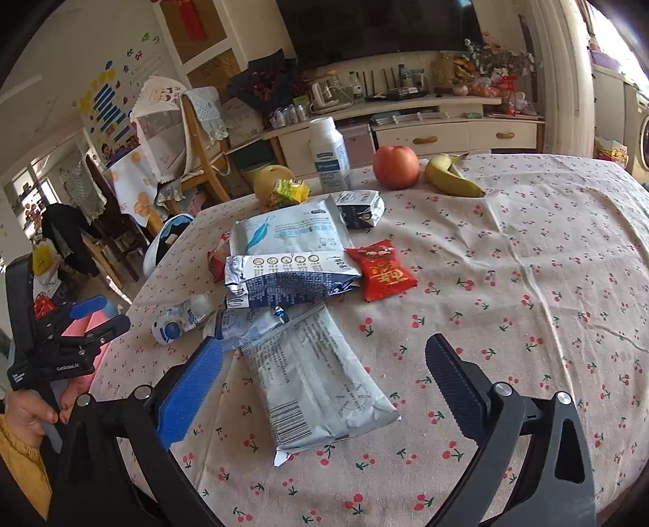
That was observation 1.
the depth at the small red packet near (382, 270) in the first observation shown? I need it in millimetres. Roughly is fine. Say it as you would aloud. two hundred thirty-five millimetres
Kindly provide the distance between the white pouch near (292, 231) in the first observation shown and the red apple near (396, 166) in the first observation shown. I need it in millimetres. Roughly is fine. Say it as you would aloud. one hundred ninety-four millimetres
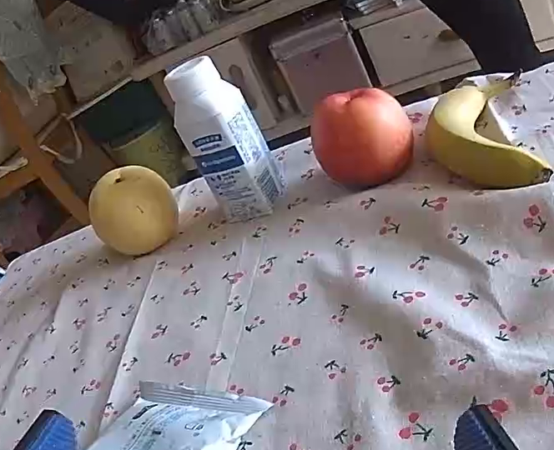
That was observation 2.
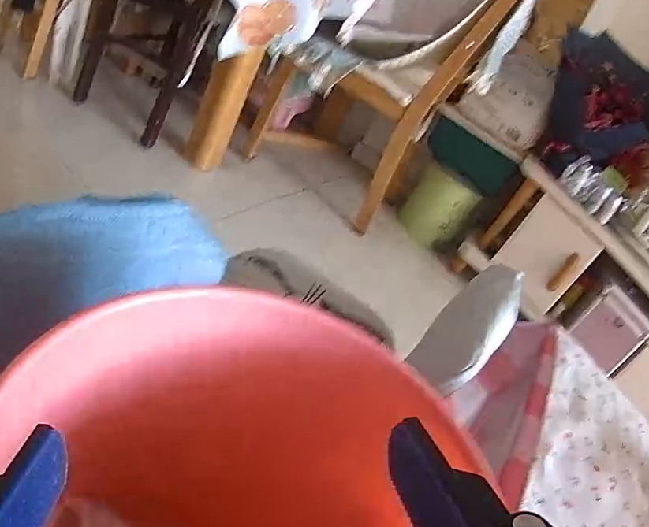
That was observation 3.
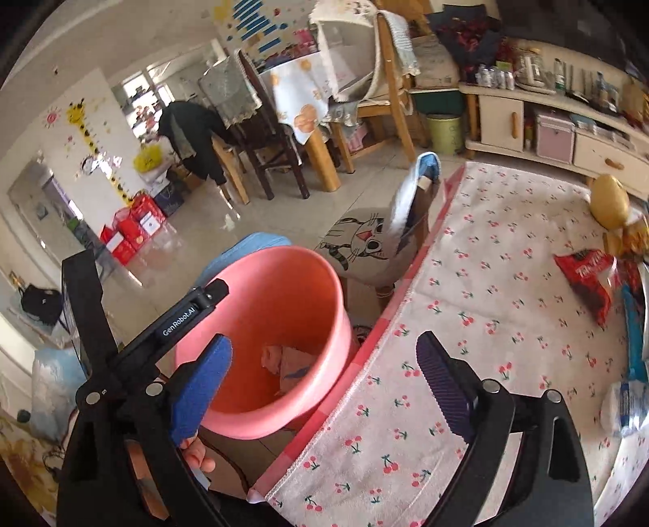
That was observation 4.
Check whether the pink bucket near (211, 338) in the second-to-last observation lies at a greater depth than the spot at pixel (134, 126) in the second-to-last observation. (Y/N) N
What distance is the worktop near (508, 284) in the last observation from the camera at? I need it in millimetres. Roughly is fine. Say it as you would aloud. two hundred fifteen millimetres
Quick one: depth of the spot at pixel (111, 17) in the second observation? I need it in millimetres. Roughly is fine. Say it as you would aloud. one thousand four hundred five millimetres
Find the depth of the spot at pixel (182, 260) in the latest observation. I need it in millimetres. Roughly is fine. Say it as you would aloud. one thousand five hundred eighty-nine millimetres
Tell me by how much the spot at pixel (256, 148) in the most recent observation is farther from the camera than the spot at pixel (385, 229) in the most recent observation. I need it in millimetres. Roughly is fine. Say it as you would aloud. nine hundred forty-two millimetres
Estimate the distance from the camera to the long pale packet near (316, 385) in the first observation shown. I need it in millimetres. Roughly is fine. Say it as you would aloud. one hundred seventy-two millimetres
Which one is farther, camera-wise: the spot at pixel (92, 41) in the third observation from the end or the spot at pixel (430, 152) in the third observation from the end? the spot at pixel (92, 41) in the third observation from the end
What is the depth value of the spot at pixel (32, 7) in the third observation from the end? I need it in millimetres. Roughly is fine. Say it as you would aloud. one thousand four hundred sixteen millimetres
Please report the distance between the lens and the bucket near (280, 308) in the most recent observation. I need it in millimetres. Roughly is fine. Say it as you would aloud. three hundred sixty-seven millimetres
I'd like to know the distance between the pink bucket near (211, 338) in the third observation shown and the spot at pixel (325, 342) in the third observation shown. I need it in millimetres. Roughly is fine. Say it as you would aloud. fifty-one millimetres
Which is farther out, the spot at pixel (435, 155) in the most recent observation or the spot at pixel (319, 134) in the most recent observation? the spot at pixel (319, 134) in the most recent observation
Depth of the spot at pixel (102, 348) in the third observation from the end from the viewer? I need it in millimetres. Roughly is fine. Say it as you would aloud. three hundred seventy-two millimetres
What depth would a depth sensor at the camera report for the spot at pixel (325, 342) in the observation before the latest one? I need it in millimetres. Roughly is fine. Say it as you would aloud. two hundred fifteen millimetres
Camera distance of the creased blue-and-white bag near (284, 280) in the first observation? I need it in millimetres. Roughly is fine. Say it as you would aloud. two hundred twenty-one millimetres
